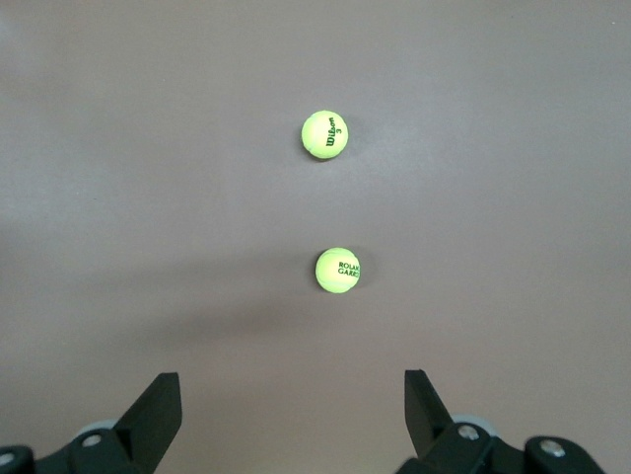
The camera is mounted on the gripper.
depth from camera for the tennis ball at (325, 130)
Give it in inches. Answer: about 21.2in
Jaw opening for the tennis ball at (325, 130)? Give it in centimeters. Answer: about 6.6cm
